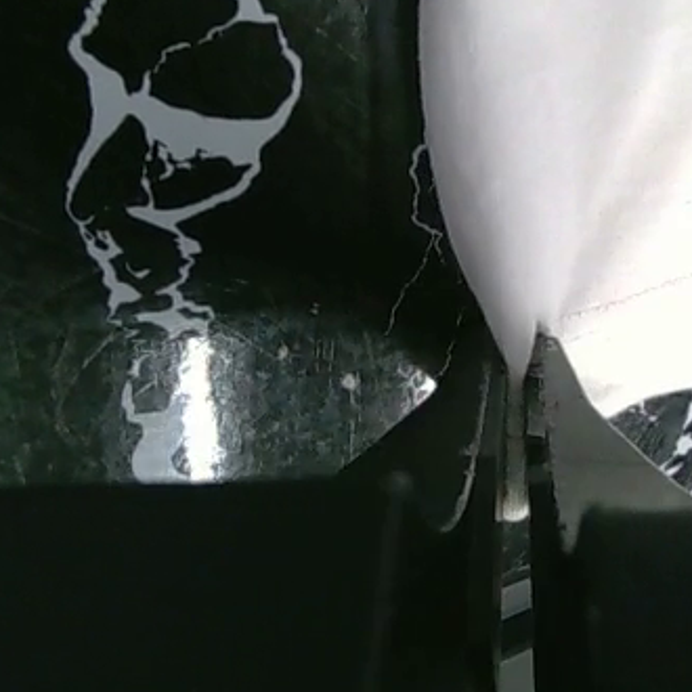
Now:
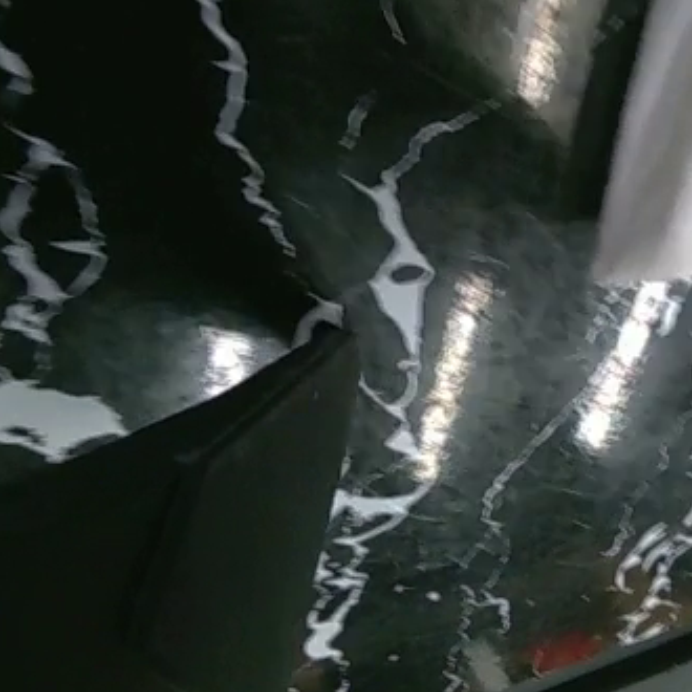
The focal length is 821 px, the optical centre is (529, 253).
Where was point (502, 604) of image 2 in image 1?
hidden
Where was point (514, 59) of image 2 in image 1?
out of view
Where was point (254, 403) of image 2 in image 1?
on the gripper
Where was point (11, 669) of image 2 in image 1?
on the gripper
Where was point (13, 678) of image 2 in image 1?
on the gripper
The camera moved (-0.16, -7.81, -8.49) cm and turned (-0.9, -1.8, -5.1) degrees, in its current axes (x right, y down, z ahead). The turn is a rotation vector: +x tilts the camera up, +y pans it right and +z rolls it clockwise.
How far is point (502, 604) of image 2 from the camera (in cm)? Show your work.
In image 1: hidden, so can't triangulate
Estimated depth ~ 24.8 cm
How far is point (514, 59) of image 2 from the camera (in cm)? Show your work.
In image 1: out of view, so can't triangulate
Estimated depth ~ 12.9 cm
